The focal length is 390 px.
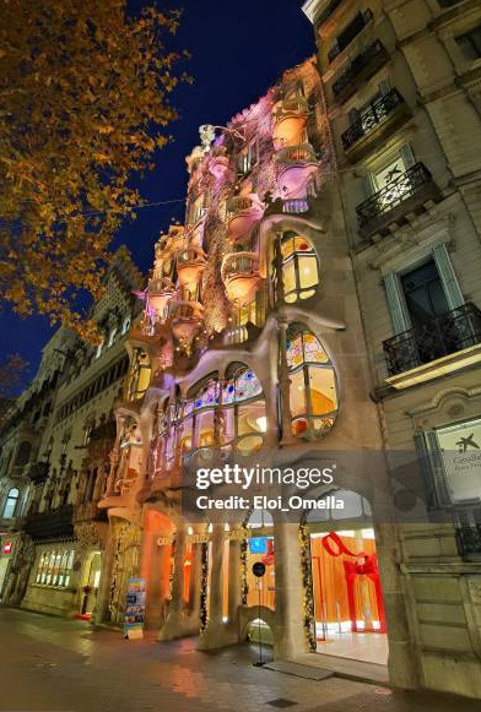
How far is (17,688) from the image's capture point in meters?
7.36

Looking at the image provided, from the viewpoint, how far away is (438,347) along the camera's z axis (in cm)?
918

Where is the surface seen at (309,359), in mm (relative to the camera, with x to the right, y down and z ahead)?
(2238, 125, 12526)

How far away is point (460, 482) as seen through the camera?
829cm

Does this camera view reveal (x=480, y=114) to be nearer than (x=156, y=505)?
Yes

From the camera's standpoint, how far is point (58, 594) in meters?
23.9

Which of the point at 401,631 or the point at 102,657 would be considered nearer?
the point at 401,631

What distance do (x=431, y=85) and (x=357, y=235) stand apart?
481 centimetres

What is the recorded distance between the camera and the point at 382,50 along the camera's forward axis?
45.1 ft

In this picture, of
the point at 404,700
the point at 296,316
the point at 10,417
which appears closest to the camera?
the point at 404,700

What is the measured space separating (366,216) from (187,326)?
34.6 feet

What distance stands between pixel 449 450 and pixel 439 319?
10.1 ft

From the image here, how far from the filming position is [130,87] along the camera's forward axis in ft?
27.8

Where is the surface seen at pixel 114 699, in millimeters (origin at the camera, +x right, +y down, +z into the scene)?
(-2300, 6278, 6933)

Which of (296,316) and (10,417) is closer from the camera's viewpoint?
(296,316)

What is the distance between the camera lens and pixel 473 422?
8414 mm

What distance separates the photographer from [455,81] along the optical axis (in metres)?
11.5

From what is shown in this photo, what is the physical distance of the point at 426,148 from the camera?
37.7 ft

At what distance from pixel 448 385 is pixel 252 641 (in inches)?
423

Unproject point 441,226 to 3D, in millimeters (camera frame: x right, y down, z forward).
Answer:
(5277, -3420, 10278)

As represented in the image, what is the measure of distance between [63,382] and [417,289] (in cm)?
3494

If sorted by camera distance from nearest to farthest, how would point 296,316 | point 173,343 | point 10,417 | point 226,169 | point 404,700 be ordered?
point 404,700 → point 296,316 → point 173,343 → point 226,169 → point 10,417

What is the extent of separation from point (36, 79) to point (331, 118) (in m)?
12.0
